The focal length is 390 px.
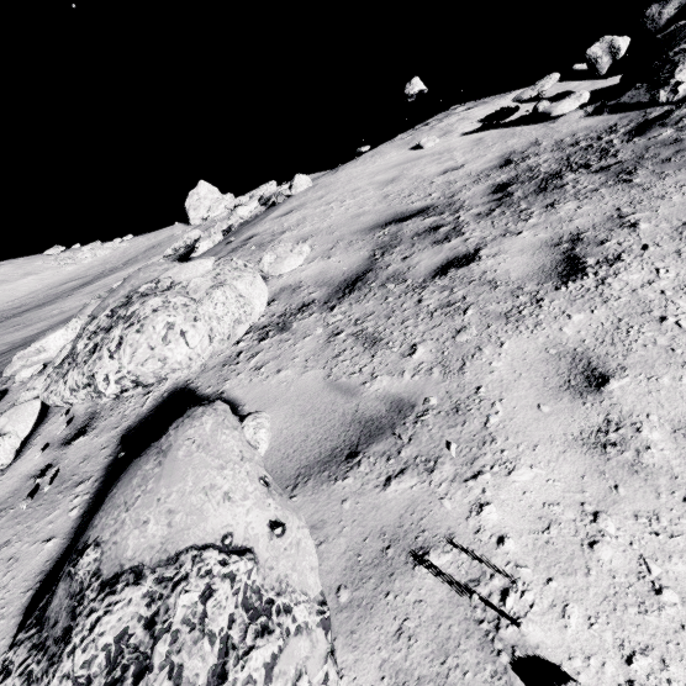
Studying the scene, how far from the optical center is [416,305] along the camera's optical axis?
355 cm

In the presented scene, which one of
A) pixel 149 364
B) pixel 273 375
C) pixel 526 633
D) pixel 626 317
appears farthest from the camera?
pixel 273 375

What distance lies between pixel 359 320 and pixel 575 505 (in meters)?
2.31

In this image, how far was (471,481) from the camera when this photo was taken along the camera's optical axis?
6.27 ft

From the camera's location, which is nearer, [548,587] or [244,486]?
[548,587]

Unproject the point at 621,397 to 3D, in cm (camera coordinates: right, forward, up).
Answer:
(138, 205, -26)

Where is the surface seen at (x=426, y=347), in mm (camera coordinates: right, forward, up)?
(608, 2955, -21)

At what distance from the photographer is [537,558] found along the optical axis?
1560 millimetres

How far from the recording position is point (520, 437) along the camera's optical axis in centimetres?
203

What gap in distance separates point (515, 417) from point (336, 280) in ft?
9.65

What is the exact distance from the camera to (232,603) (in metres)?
1.47

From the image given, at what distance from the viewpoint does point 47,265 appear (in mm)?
31808

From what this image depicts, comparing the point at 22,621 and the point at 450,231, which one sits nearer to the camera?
the point at 22,621

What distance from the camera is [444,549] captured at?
1.68m

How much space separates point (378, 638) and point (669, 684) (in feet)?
2.77

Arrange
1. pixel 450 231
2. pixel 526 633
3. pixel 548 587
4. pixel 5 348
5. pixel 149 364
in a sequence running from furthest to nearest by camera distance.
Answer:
pixel 5 348 → pixel 450 231 → pixel 149 364 → pixel 548 587 → pixel 526 633

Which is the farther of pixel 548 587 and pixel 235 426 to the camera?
pixel 235 426

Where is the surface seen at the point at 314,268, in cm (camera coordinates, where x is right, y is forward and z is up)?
(-39, 509, 99)

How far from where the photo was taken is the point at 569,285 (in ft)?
9.97

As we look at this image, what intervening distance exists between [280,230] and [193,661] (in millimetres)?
6278

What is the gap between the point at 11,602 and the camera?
217cm

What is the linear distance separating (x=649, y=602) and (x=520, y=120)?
10.4 metres

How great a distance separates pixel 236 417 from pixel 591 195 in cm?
447
